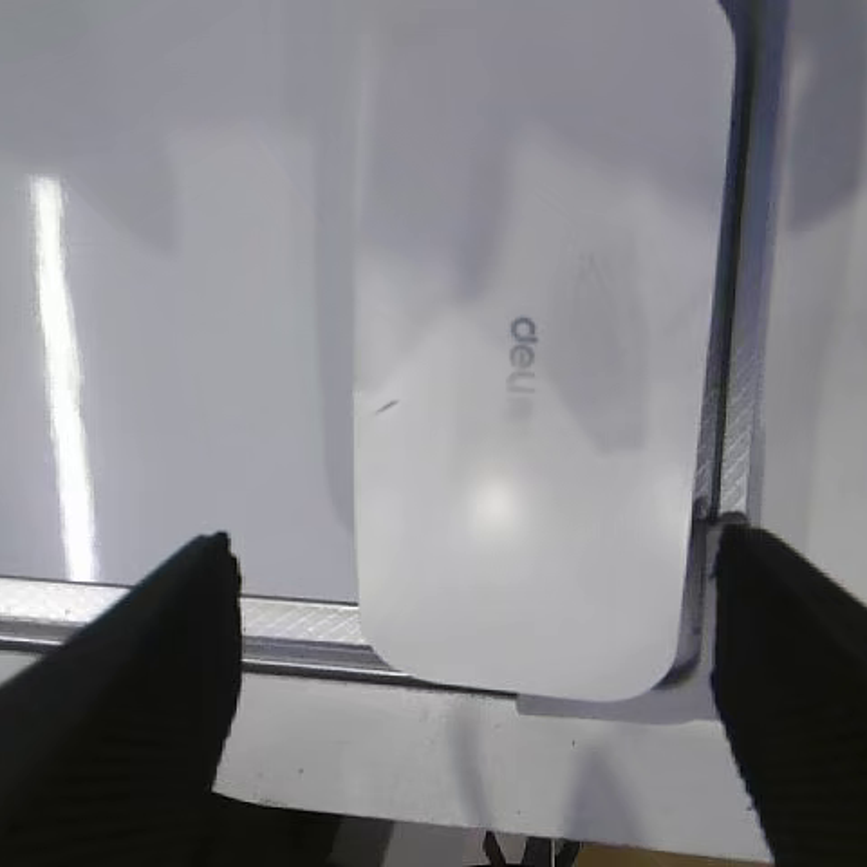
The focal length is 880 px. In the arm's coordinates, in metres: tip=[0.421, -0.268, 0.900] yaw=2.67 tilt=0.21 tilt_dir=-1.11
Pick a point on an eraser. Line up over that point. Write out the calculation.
Eraser: pixel (531, 345)
Spot straight below the gripper: (507, 473)
Offset right in the picture ≈ 0.003 m
Offset up in the picture ≈ 0.024 m
Picture right, in the arm's axes = (cos(yaw), sin(yaw)) = (cos(2.67), sin(2.67)) = (-0.891, 0.454)
Picture up, in the arm's axes = (-sin(yaw), cos(yaw)) = (-0.454, -0.891)
Move = offset right × picture right + offset up × picture up = 0.003 × (-0.891, 0.454) + 0.024 × (-0.454, -0.891) = (-0.014, -0.020) m
Target = tip + move = (0.421, -0.268) + (-0.014, -0.020) = (0.407, -0.288) m
Distance to move = √((-0.014)² + (-0.020)²) = 0.024 m
Lined up before the move (within 0.02 m)? 0.024 ≥ 0.02, so no
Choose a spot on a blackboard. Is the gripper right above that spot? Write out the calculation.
Blackboard: pixel (136, 271)
Spot straight below the gripper: (507, 473)
Offset right in the picture ≈ -0.090 m
Offset up in the picture ≈ 0.028 m
Picture right, in the arm's axes = (cos(yaw), sin(yaw)) = (cos(2.67), sin(2.67)) = (-0.891, 0.454)
Picture up, in the arm's axes = (-sin(yaw), cos(yaw)) = (-0.454, -0.891)
Move = offset right × picture right + offset up × picture up = -0.090 × (-0.891, 0.454) + 0.028 × (-0.454, -0.891) = (0.067, -0.066) m
Target = tip + move = (0.421, -0.268) + (0.067, -0.066) = (0.488, -0.334) m
Distance to move = √(0.067² + (-0.066)²) = 0.094 m
Lined up (within 0.02 m)? 0.094 ≥ 0.02, so no
